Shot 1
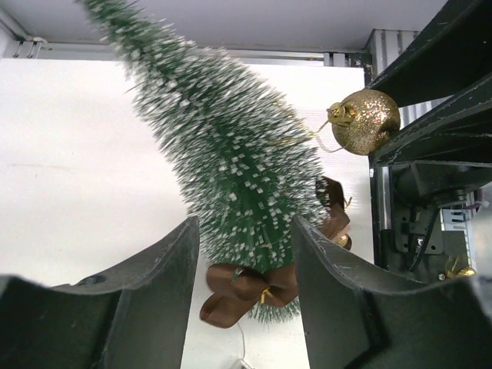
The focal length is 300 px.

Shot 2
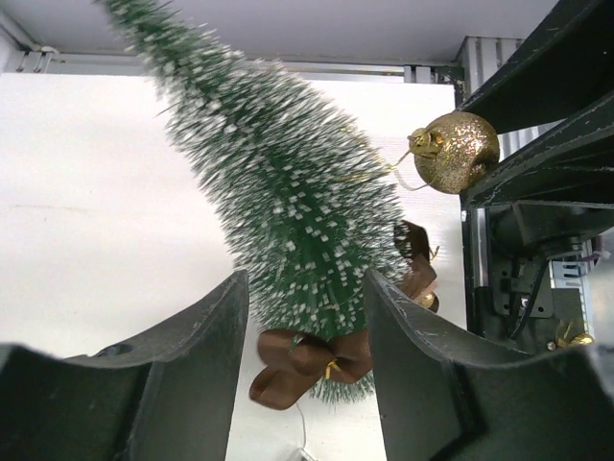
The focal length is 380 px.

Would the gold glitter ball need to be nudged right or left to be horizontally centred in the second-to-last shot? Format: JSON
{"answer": "left"}
